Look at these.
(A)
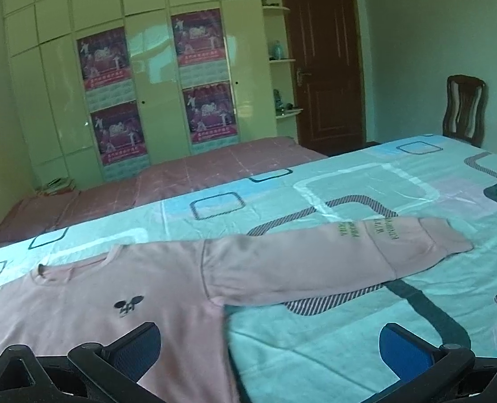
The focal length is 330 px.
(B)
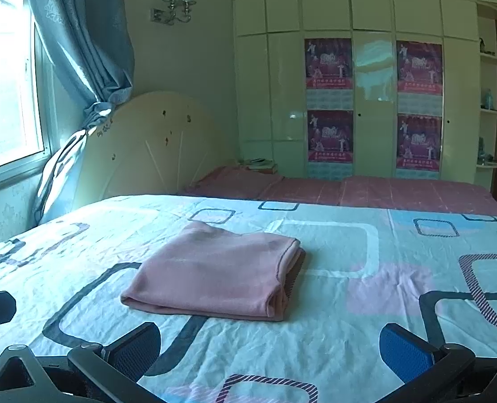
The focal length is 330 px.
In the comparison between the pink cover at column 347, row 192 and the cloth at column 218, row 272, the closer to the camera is the cloth.
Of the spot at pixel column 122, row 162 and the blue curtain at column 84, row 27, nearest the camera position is the blue curtain at column 84, row 27.
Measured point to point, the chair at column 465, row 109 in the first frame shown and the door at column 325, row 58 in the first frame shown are 1.55 m apart.
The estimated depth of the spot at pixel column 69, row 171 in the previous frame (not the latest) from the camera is 2.42 m.
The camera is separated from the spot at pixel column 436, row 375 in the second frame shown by 0.06 m.
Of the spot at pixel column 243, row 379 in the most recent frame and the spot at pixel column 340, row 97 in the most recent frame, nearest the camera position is the spot at pixel column 243, row 379 in the most recent frame.
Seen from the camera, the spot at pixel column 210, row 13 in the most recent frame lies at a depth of 2.26 m.
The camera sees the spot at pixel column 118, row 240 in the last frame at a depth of 0.73 m.
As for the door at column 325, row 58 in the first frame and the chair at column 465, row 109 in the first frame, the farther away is the door.
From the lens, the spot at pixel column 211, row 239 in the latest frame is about 0.65 m away.
